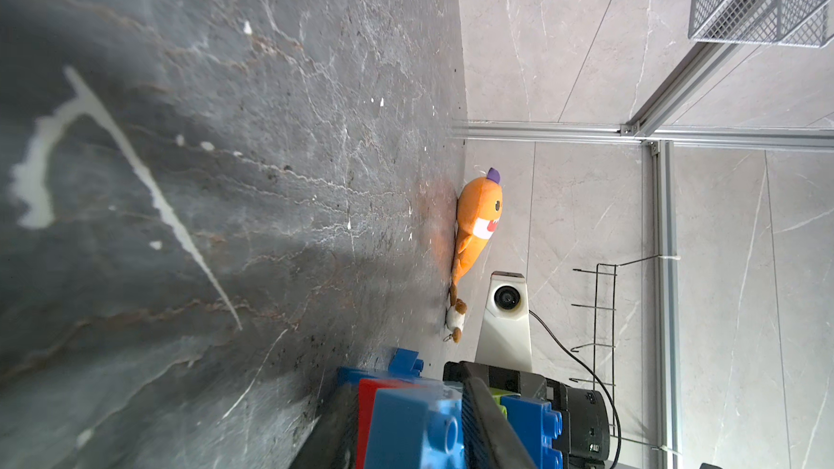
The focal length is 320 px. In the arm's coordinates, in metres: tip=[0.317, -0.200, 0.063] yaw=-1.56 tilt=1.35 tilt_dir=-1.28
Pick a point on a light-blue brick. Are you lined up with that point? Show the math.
Light-blue brick: at (410, 448)
Where the gripper would land if it went straight down: (260, 377)
Offset right in the image ≈ -0.015 m (as if seen from straight overhead; perspective puts the point's pixel right of the landing spot)
Offset up in the image ≈ 0.001 m
Image right, in the arm's axes = (cos(yaw), sin(yaw)) = (cos(-1.56), sin(-1.56)) = (0.011, -1.000)
Image up, in the arm's axes = (-sin(yaw), cos(yaw)) = (1.000, 0.011)
Move = offset right * image right + offset up * image up = -0.015 * (0.011, -1.000) + 0.001 * (1.000, 0.011) = (0.001, 0.015) m
New position = tip + move = (0.317, -0.200) + (0.001, 0.015) = (0.318, -0.185) m
Length of the move = sqrt(0.001^2 + 0.015^2) = 0.015 m
Lined up (within 0.02 m)? 0.015 < 0.02, so yes
